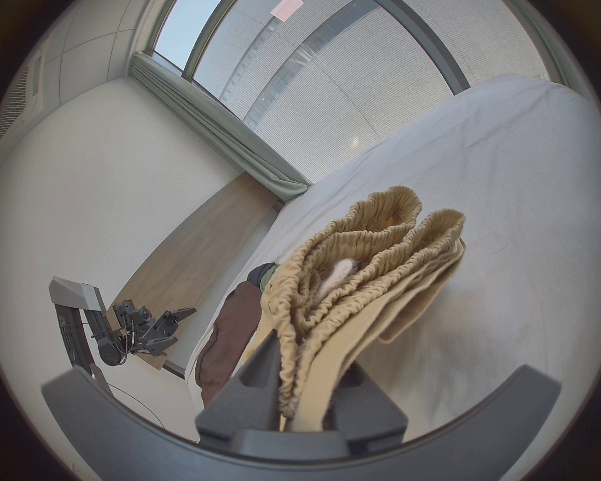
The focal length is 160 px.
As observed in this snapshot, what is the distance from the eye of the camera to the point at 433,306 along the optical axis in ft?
0.527

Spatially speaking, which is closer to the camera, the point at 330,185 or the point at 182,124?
the point at 330,185

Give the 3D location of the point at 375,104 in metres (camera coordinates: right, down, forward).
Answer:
(0.495, -0.881, 0.789)

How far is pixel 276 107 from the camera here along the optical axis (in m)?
0.977

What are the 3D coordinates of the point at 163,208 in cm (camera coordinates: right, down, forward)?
(-86.2, -21.3, 84.2)

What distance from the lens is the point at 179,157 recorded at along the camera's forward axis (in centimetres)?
98.3

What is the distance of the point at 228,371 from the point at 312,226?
0.553 m

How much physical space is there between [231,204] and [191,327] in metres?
0.845

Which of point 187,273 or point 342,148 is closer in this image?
point 187,273

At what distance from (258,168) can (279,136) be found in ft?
0.967

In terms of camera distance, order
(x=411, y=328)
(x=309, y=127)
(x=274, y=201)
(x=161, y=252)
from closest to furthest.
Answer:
(x=411, y=328), (x=161, y=252), (x=309, y=127), (x=274, y=201)

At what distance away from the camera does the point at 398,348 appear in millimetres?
161

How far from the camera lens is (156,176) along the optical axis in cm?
85.0

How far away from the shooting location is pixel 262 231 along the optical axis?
48.46 inches

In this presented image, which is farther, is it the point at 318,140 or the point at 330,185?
the point at 318,140

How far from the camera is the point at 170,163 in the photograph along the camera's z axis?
0.930m

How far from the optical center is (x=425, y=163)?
353 mm

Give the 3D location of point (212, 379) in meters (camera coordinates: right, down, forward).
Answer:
(-0.253, 0.405, 0.351)

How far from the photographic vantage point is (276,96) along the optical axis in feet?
3.024

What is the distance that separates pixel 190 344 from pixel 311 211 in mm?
952

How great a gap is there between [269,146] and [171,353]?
1.454 metres

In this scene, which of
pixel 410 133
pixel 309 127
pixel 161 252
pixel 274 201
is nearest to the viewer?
pixel 410 133

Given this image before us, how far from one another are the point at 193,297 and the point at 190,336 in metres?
0.216
